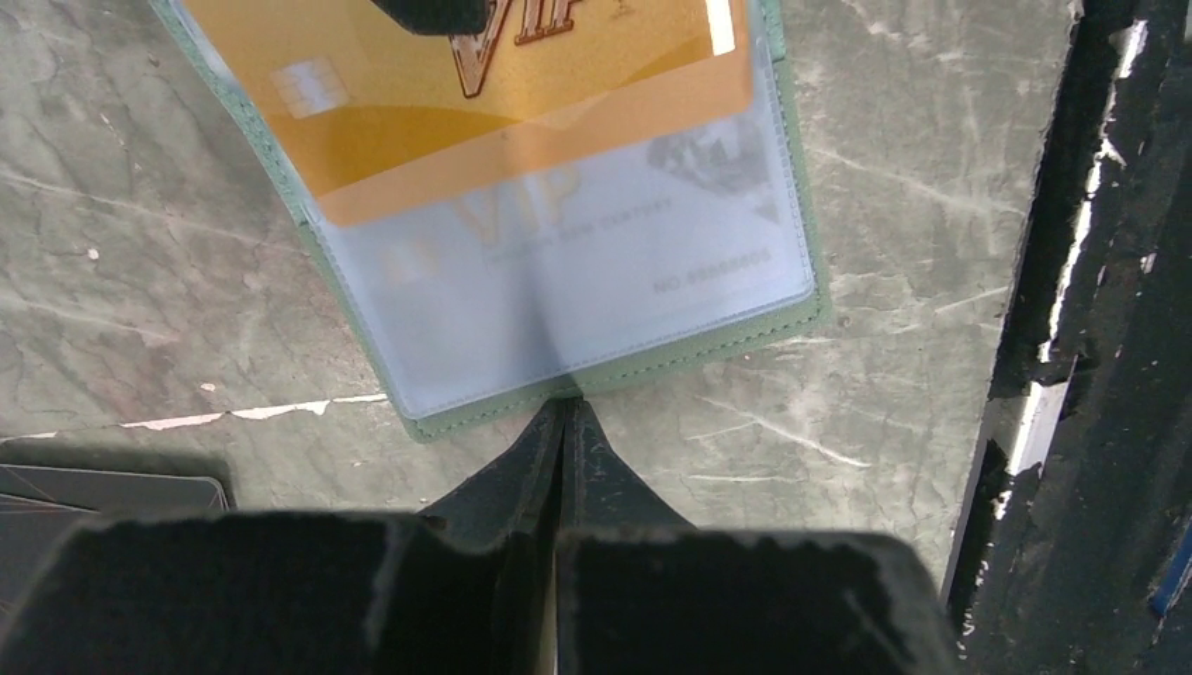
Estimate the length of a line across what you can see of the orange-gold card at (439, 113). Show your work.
Actual span ≈ 8.6 cm
Edges: (260, 113), (737, 113)
Span in pixels = 737 − 260 = 477 px
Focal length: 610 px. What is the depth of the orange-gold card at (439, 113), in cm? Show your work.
Distance from the camera = focal length × actual span ÷ span in pixels = 610 × 8.6 ÷ 477 = 11.0 cm
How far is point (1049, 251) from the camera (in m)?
0.140
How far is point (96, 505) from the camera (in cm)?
14.9
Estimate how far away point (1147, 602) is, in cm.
19.5
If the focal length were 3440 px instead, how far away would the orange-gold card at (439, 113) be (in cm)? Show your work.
Distance from the camera = focal length × actual span ÷ span in pixels = 3440 × 8.6 ÷ 477 = 62.0 cm
